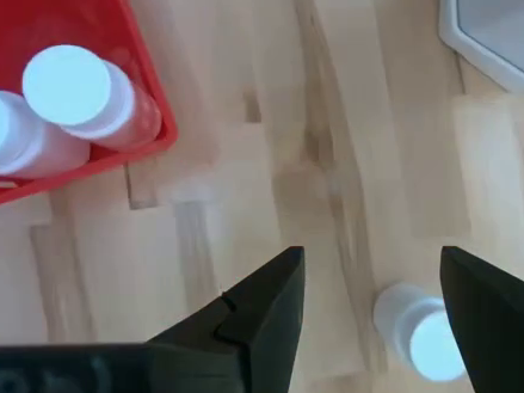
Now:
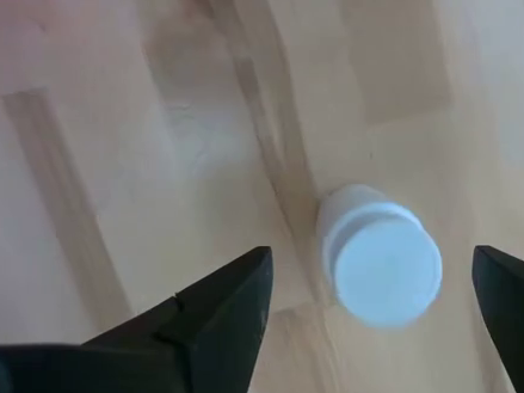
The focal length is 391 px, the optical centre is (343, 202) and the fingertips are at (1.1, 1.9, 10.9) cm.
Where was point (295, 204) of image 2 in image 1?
[359, 295]
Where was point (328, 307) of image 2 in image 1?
[377, 375]
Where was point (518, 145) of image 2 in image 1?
[516, 260]
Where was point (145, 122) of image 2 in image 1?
[264, 228]
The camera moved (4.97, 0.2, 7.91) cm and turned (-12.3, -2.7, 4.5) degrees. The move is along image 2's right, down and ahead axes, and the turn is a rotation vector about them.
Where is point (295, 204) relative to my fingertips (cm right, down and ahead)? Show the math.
In image 1: (359, 295)
Lens distortion: small
Without the rotation = (359, 295) rotated by (12.3, 2.7, -4.5) degrees = (381, 207)
Disparity in x = 381 - 295 = 86 px
Pixels from centre = 381 - 343 = 38 px
Depth = (focal length × move right - pixels from centre × move ahead) / disparity = (391 × 4.97 - 38 × 7.91) / 86 = (1943.27 - 300.58) / 86 = 1642.69 / 86 = 19.1 cm
Right of the camera = (x - centre x) × depth / focal length = (295 - 343) × 19.1 / 391 = -2.3 cm
Down from the camera = (y - centre y) × depth / focal length = (204 - 202) × 19.1 / 391 = 0.1 cm
From the fingertips = (right, down, depth) - fingertips = (-2.3, 0.1, 19.1) - (1.1, 1.9, 10.9) = (-3.4, -1.8, 8.2) cm
Would the fingertips close on that exact spot? no
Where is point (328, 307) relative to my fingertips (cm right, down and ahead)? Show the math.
In image 1: (377, 375)
Lens distortion: small
Without the rotation = (377, 375) rotated by (12.3, 2.7, -4.5) degrees = (402, 279)
Disparity in x = 402 - 328 = 74 px
Pixels from centre = 402 - 343 = 59 px
Depth = (focal length × move right - pixels from centre × move ahead) / disparity = (391 × 4.97 - 59 × 7.91) / 74 = (1943.27 - 466.69) / 74 = 1476.58 / 74 = 20.0 cm
Right of the camera = (x - centre x) × depth / focal length = (328 - 343) × 20.0 / 391 = -0.8 cm
Down from the camera = (y - centre y) × depth / focal length = (307 - 202) × 20.0 / 391 = 5.4 cm
From the fingertips = (right, down, depth) - fingertips = (-0.8, 5.4, 20.0) - (1.1, 1.9, 10.9) = (-1.9, 3.5, 9.1) cm
Would the fingertips close on that exact spot? no
